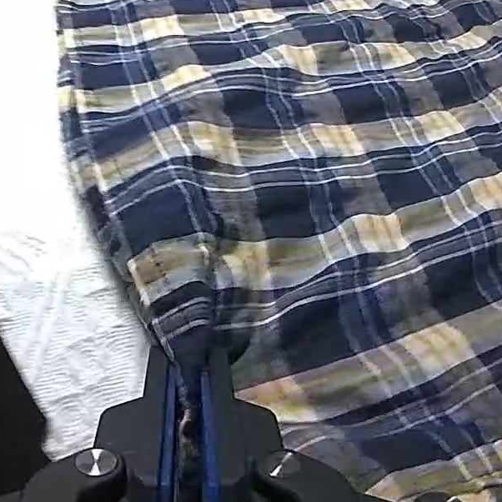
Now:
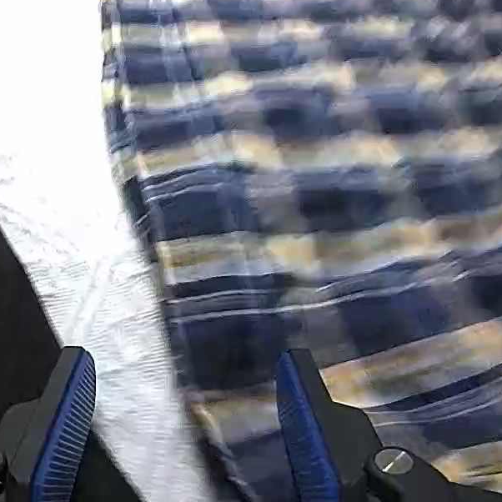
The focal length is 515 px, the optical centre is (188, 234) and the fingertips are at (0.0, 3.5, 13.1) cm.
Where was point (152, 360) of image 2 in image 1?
[111, 382]
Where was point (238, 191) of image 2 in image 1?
[198, 188]
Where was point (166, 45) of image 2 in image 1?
[122, 44]
